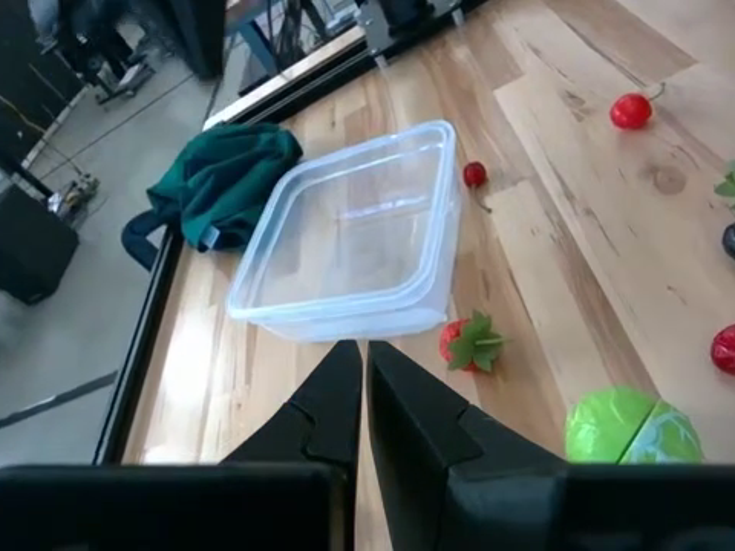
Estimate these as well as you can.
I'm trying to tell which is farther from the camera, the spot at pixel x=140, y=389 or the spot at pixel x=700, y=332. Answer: The spot at pixel x=140, y=389
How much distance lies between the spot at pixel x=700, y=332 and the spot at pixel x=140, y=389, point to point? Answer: Roughly 456 millimetres
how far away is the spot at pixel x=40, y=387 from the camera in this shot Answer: Roughly 2429 millimetres
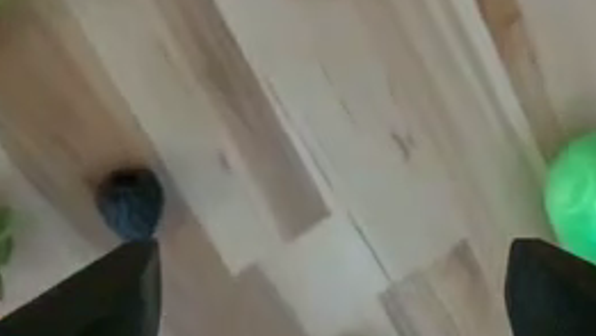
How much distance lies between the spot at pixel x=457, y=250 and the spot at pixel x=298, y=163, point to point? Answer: Roughly 79 millimetres
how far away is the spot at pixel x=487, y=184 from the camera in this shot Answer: Roughly 306 millimetres
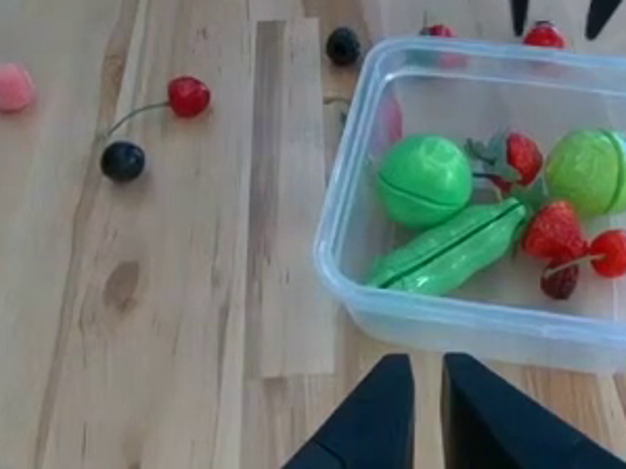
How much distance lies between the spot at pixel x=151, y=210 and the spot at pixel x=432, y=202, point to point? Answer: Roughly 159 millimetres
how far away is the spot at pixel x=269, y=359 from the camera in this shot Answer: Roughly 333 millimetres
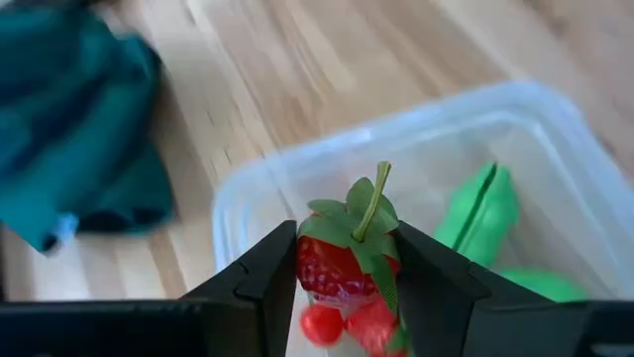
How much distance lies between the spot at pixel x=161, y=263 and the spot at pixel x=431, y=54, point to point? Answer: Roughly 249 millimetres
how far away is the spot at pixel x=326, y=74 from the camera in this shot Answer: Roughly 251 millimetres
